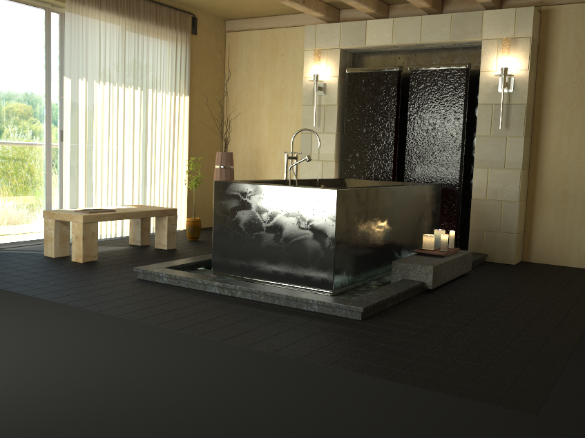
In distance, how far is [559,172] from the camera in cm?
585

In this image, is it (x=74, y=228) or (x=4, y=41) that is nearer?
(x=74, y=228)

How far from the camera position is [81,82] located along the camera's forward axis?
6088 mm

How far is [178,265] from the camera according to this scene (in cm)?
480

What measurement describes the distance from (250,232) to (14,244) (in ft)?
8.75

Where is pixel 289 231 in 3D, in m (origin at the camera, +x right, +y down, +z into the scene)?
(-0.02, 0.09, 4.33)

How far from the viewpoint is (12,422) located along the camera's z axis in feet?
7.11

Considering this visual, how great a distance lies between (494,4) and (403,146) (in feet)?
5.54

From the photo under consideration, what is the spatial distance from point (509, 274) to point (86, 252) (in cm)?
364

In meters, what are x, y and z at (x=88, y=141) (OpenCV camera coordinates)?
(-2.04, -0.78, 6.23)

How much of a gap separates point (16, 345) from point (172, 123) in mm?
4556

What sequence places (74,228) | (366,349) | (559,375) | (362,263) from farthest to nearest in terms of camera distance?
1. (74,228)
2. (362,263)
3. (366,349)
4. (559,375)

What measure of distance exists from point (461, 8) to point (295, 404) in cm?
513

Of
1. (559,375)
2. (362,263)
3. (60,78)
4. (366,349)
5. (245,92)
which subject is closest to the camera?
(559,375)

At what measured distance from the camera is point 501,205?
5.85 metres

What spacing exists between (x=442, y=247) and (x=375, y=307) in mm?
1382

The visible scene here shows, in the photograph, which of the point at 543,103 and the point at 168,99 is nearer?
the point at 543,103

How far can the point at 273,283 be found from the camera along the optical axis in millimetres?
4438

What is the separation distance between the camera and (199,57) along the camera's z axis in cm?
753

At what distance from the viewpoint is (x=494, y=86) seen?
5.81m

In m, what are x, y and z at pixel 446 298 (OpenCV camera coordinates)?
(1.09, 0.56, 4.30)

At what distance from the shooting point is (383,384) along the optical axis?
103 inches

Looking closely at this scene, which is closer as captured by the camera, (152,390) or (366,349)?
(152,390)
